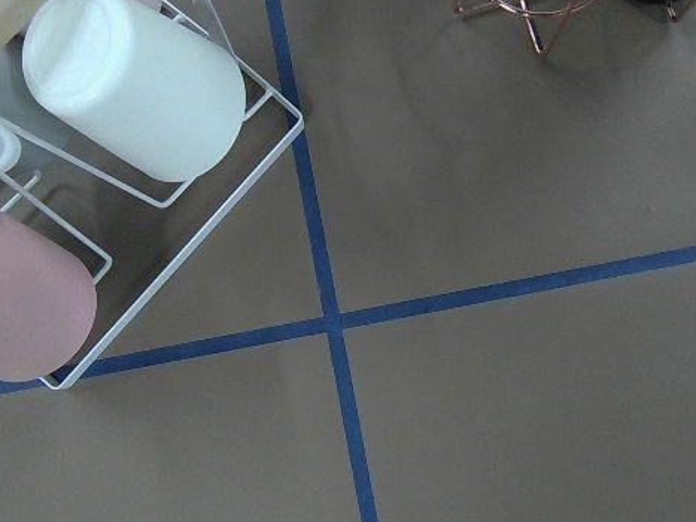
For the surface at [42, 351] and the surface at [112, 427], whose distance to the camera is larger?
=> The surface at [112, 427].
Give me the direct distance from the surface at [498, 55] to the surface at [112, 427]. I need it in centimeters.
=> 33.4 centimetres.
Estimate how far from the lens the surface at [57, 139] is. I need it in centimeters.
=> 34.2 centimetres.
